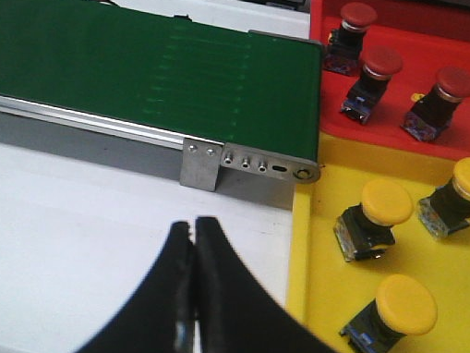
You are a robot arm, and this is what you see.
In the wrist camera image, does the red tray at (x=434, y=37) need to be moved right or left to be at the yellow tray at (x=329, y=289)? Answer in JSON.
=> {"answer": "left"}
Keeping the yellow tray at (x=329, y=289) where it is, which way must the red button at (x=454, y=80) be moved to reach it, right or left? Answer in JSON.
=> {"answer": "left"}
To bring the yellow tray at (x=329, y=289) over to the red button at (x=454, y=80), does the robot need to move it down or up in the image? Answer in JSON.
=> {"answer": "up"}
Is the yellow button at (x=387, y=203) wider than a width of 8 centimeters? Answer in JSON.
=> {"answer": false}
With the gripper camera fixed, should the yellow button at (x=387, y=203) be shifted right or left to centre it horizontally? Answer in JSON.
=> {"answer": "left"}
Down or up in the picture: which way must the yellow tray at (x=329, y=289) go to end up at the yellow button at (x=387, y=203)? Answer in JSON.
=> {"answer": "up"}
When the yellow tray at (x=329, y=289) is moved to the red tray at (x=434, y=37), is the motion up or down in the image? Answer in JSON.
=> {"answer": "up"}
The yellow tray at (x=329, y=289) stays put; to reach it, must the red tray at (x=434, y=37) move farther from the camera or closer to it? Answer in JSON.
=> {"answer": "closer"}
